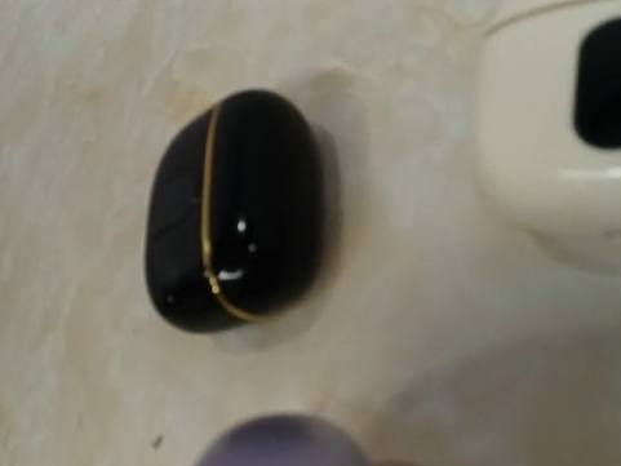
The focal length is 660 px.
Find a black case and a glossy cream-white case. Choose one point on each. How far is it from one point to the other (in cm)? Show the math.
Black case: pixel (235, 212), depth ≈ 12.8 cm
Glossy cream-white case: pixel (599, 128), depth ≈ 7.6 cm
Offset in the image plane ≈ 4.9 cm
Depth offset = 12.8 - 7.6 = 5.2 cm
Distance = sqrt(offset in the image plane^2 + depth offset^2) = sqrt(4.9^2 + 5.2^2) = 7.1 cm
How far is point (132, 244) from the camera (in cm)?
20.0
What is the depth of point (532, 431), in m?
0.10
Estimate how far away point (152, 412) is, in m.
0.17
